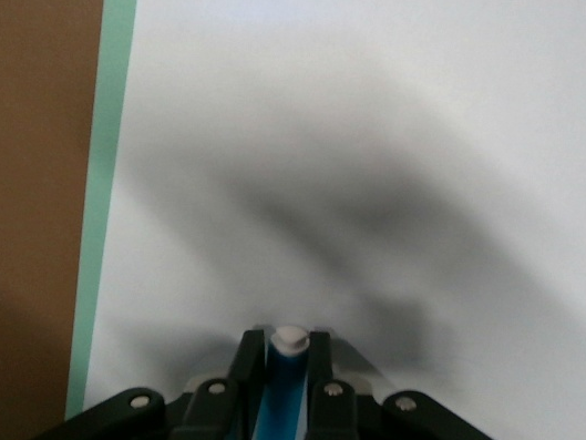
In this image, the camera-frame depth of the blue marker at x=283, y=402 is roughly 6.1 in.
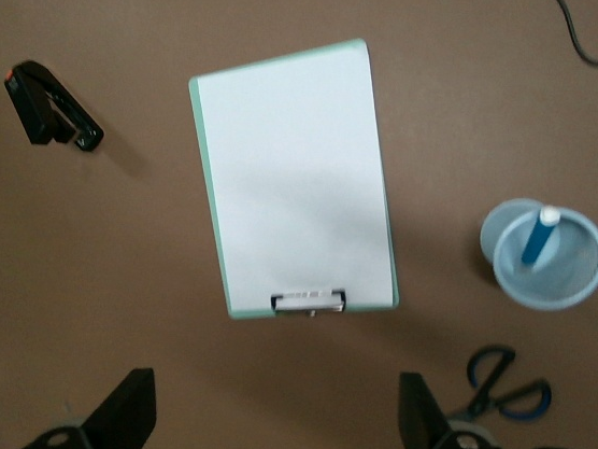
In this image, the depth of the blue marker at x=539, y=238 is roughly 14.0 in.
